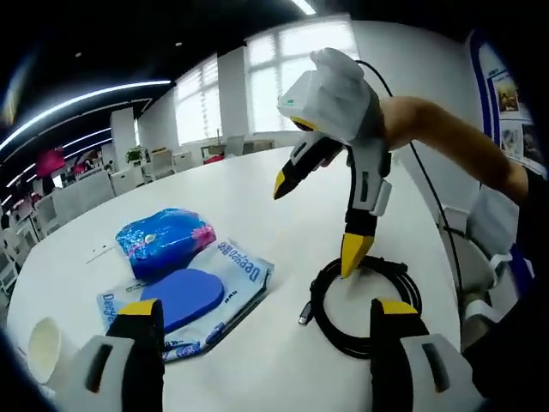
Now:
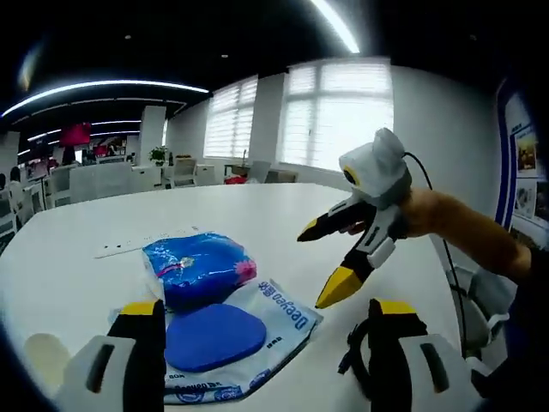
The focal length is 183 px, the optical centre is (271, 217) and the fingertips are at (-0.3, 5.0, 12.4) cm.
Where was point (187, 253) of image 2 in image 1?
[149, 231]
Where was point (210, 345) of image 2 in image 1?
[173, 307]
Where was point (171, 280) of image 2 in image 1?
[136, 255]
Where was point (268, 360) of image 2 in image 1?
[224, 315]
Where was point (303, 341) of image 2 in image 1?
[258, 292]
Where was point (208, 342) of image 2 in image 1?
[171, 305]
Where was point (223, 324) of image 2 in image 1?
[185, 286]
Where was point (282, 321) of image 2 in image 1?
[237, 275]
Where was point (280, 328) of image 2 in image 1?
[236, 282]
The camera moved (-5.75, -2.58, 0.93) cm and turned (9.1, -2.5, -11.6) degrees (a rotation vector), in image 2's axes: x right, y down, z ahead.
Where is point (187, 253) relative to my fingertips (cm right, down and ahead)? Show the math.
Match in image 1: (149, 231)
Lens distortion: too large to triangulate
Depth by eye ≈ 20.7 cm
Right of the camera ≈ -10.5 cm
Down from the camera ≈ 4.5 cm
Offset = (right, down, depth) − fingertips = (-10.5, 4.5, 20.7) − (-0.3, 5.0, 12.4) = (-10.2, -0.5, 8.3) cm
Between the fingers? no
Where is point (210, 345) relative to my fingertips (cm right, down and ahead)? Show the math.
Match in image 1: (173, 307)
Lens distortion: too large to triangulate
Depth by eye ≈ 13.4 cm
Right of the camera ≈ -5.8 cm
Down from the camera ≈ 12.1 cm
Offset = (right, down, depth) − fingertips = (-5.8, 12.1, 13.4) − (-0.3, 5.0, 12.4) = (-5.5, 7.1, 1.0) cm
Between the fingers? no
